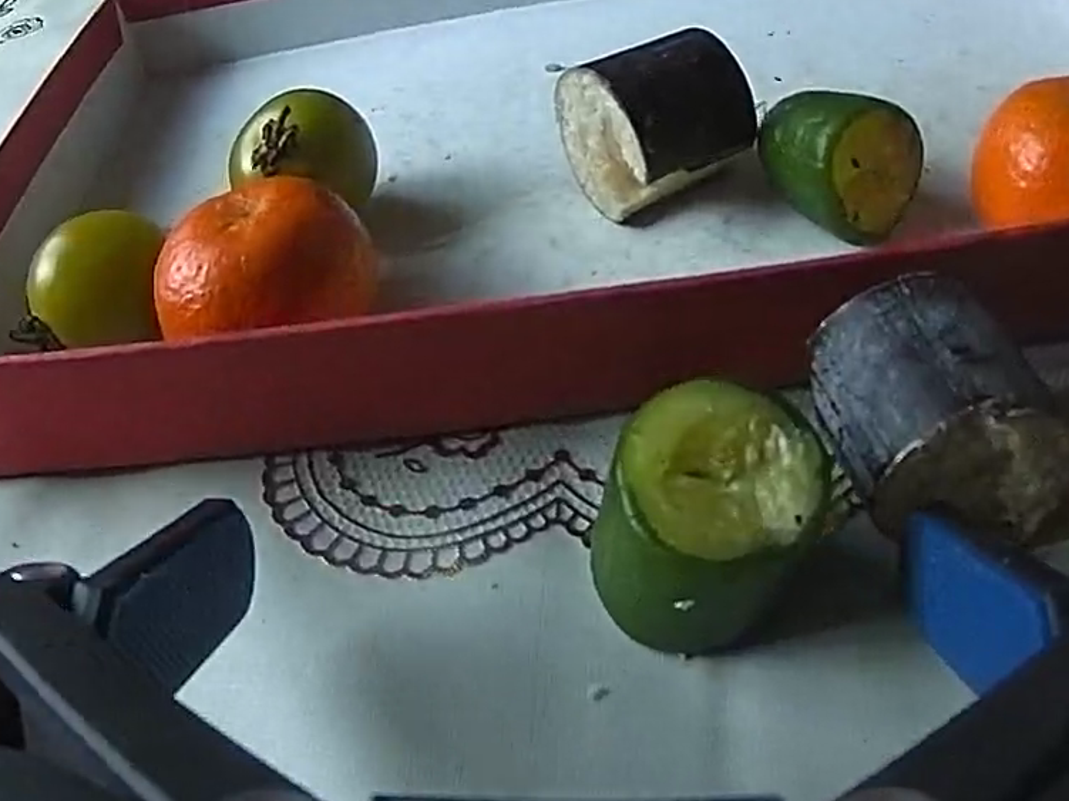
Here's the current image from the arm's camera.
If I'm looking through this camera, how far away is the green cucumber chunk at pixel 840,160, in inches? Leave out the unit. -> 8.1
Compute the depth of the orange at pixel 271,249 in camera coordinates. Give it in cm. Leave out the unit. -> 18.9
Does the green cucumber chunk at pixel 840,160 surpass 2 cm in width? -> yes
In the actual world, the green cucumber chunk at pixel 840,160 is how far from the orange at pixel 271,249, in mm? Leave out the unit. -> 111
